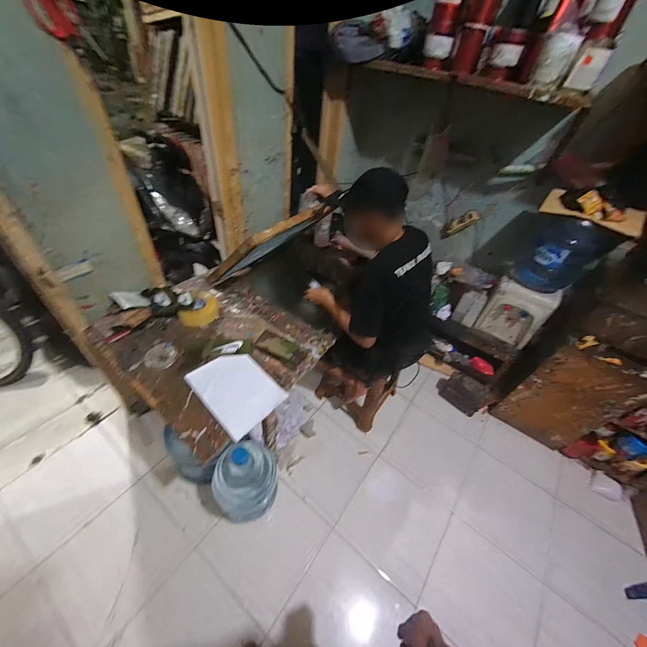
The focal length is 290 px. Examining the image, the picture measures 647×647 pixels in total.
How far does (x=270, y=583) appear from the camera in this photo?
1136 mm

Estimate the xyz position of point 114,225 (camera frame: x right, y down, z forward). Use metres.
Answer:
(-0.727, -0.341, 1.002)

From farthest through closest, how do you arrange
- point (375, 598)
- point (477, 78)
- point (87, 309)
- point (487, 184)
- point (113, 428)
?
point (487, 184)
point (113, 428)
point (477, 78)
point (375, 598)
point (87, 309)

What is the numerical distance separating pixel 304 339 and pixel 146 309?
0.621 metres

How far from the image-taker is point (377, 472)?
4.736 feet

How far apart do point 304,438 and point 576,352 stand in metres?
1.306

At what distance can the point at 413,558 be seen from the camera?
123.3 centimetres

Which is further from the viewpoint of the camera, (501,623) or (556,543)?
(556,543)

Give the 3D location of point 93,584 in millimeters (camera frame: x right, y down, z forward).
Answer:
(-886, 1006, 1109)

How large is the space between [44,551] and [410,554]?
1.504 metres

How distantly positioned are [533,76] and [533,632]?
85.01 inches

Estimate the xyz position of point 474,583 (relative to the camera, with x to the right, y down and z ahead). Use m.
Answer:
(0.625, 1.075, 1.192)

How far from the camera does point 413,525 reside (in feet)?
4.290

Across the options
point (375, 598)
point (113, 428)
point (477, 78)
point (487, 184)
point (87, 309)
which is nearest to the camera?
point (87, 309)

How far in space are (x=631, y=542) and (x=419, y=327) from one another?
1.540 meters

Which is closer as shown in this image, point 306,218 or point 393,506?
point 306,218

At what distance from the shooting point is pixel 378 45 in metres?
1.362

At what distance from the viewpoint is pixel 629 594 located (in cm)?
121.1

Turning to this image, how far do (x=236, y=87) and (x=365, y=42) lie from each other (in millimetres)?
751

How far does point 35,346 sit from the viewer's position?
63.94 inches

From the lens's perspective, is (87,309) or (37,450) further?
(37,450)

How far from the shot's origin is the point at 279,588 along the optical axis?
1128 millimetres

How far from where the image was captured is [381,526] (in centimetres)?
129.8
